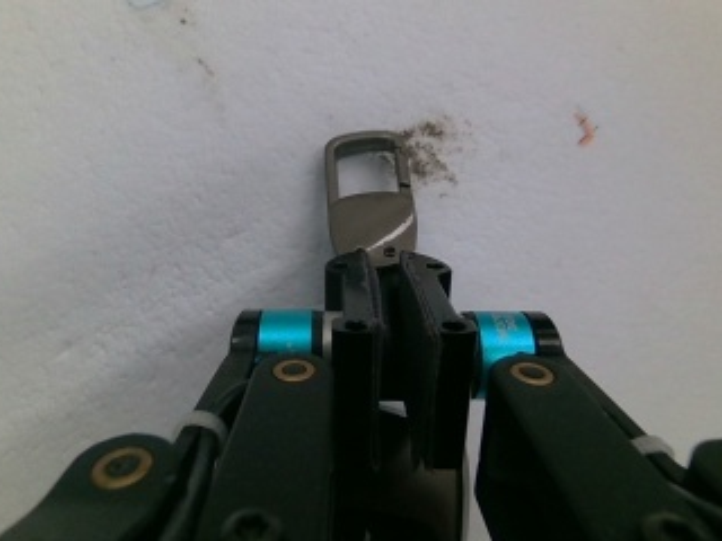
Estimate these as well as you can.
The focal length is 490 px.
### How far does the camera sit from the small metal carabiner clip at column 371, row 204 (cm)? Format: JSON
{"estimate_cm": 11.0}

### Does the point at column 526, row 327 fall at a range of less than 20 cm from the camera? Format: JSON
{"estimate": true}

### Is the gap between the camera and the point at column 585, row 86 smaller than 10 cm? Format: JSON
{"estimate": false}

